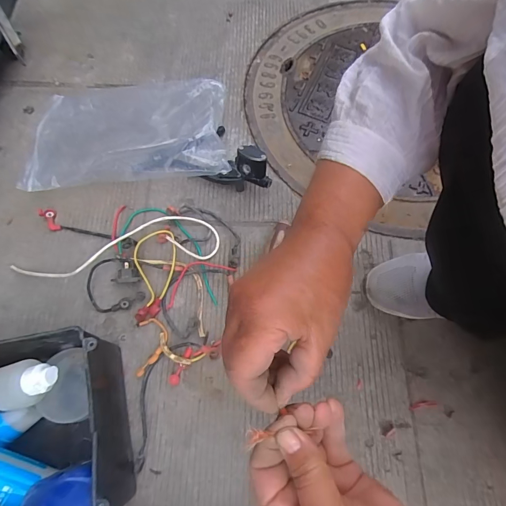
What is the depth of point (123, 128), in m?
0.54
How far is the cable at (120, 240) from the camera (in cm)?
51.6
